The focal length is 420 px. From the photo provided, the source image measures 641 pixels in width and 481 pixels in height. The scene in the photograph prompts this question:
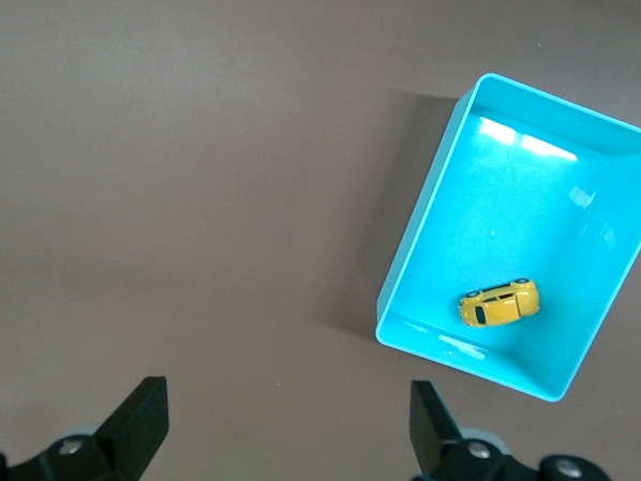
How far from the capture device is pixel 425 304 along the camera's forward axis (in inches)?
22.79

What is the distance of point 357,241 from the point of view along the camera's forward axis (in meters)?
0.565

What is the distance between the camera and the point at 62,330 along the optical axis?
602 millimetres

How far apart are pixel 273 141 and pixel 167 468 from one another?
523mm

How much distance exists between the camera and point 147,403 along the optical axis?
0.133 metres

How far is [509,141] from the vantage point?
1.754ft

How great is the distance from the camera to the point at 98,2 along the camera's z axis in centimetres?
52.0

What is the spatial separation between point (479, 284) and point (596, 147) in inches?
8.90

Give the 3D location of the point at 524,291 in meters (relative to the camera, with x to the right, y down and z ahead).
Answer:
(0.267, 0.067, 0.540)

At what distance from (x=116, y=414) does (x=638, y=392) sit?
0.718m

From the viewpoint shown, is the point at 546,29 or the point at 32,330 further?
the point at 32,330

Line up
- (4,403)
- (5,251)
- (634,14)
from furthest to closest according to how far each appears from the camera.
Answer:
(4,403), (5,251), (634,14)

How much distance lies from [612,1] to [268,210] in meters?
0.499

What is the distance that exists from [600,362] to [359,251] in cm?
38.1

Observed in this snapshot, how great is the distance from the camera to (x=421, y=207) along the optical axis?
19.20 inches

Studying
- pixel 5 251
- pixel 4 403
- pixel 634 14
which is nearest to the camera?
pixel 634 14

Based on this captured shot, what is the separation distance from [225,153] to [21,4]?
317 mm

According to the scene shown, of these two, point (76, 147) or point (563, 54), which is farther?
point (76, 147)

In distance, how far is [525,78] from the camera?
0.521m

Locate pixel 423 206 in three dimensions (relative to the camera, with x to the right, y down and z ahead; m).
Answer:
(0.117, -0.039, 0.471)

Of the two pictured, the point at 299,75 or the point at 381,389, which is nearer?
the point at 299,75

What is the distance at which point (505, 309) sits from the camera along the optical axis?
21.22 inches

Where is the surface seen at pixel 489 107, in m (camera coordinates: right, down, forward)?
(0.211, -0.167, 0.516)
